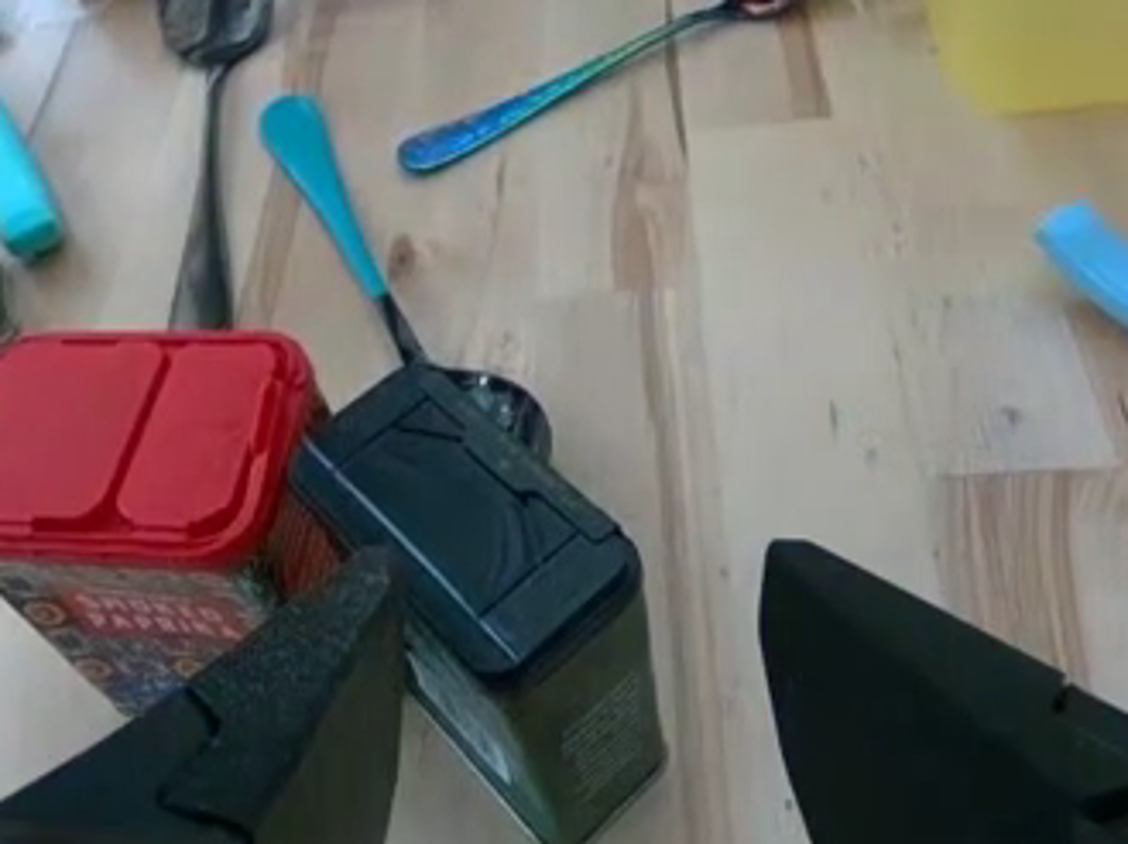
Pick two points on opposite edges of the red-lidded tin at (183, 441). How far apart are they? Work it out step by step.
Actual size ≈ 6.8 cm
Endpoints: (29, 618), (275, 337)
Size in the image = √((275 − 29)² + (618 − 337)²) = 373 px
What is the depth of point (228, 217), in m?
0.349
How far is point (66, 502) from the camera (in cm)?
18.4
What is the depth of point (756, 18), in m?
0.364
